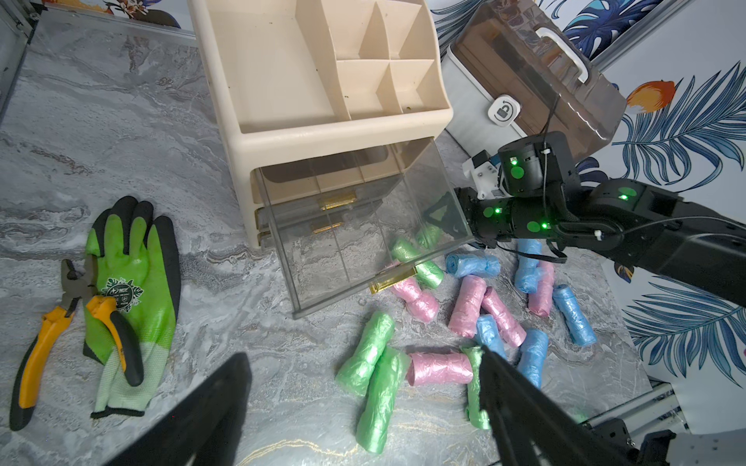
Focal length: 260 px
forward TCP travel left to the organiser at 325,78: 20.3 centimetres
the green roll at 356,371 separation from fingertips: 30.2 centimetres
the pale-green crinkly plastic roll at 431,272 left-right offset from the jaws: Right: 11.0 centimetres
TCP lateral offset to the organiser at 325,78: Left: 3.8 centimetres
the green work glove sideways correction: Left: 30.1 centimetres
the green work glove along-axis distance ahead of gripper: 22.1 centimetres
